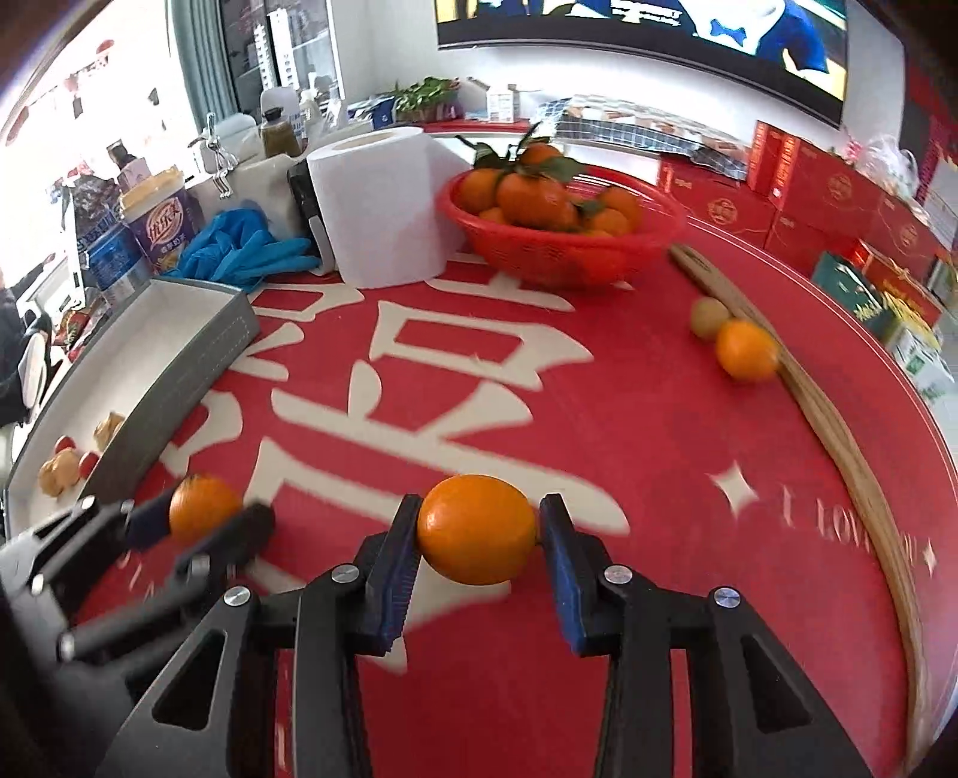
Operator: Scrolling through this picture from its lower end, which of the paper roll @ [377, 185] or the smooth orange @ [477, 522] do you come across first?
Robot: The smooth orange.
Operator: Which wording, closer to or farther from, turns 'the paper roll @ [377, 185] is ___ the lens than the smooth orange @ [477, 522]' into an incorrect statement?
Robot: Closer to.
